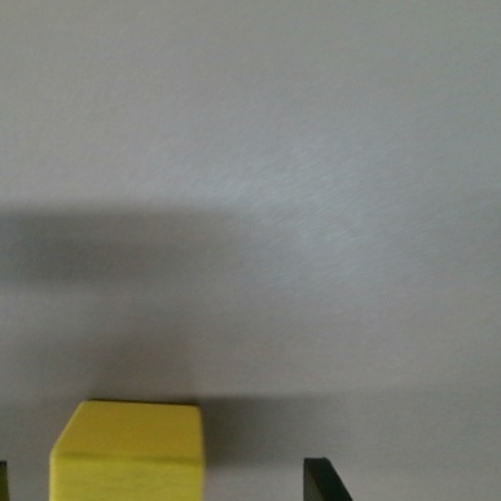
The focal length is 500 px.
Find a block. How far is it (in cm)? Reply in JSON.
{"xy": [128, 499], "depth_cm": 16.3}
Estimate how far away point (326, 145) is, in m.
0.20
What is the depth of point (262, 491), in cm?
21.4
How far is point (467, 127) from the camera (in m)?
0.20
